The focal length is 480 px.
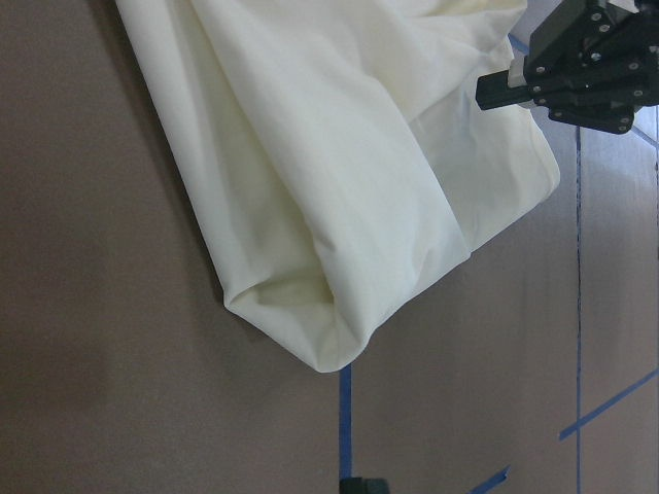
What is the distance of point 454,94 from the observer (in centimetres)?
34.7

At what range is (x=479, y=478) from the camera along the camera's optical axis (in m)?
0.390

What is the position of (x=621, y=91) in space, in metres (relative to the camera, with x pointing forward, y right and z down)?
(0.291, 0.178, -0.097)

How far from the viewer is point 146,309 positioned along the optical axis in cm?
19.9

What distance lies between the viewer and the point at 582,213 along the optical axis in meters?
0.572

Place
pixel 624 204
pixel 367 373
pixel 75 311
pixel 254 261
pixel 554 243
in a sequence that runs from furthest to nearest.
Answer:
pixel 624 204
pixel 554 243
pixel 367 373
pixel 254 261
pixel 75 311

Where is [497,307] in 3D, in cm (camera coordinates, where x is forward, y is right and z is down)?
(41.8, 14.6, 5.0)

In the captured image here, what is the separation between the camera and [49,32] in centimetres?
17.5

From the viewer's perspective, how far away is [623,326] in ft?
2.254

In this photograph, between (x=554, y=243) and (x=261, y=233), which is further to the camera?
(x=554, y=243)

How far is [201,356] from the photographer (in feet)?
0.711

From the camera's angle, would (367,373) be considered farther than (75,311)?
Yes

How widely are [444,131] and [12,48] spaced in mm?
260

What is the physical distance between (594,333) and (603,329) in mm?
38

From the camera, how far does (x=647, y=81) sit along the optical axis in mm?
281

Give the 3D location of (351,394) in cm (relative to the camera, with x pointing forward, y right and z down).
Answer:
(28.6, 1.3, 8.6)

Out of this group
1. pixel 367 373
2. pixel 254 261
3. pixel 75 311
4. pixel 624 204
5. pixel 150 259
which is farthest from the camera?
pixel 624 204

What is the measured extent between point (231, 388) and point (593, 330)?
52.5cm

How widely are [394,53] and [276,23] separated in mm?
89

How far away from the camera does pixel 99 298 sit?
0.186m

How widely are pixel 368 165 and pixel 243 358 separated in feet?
0.366
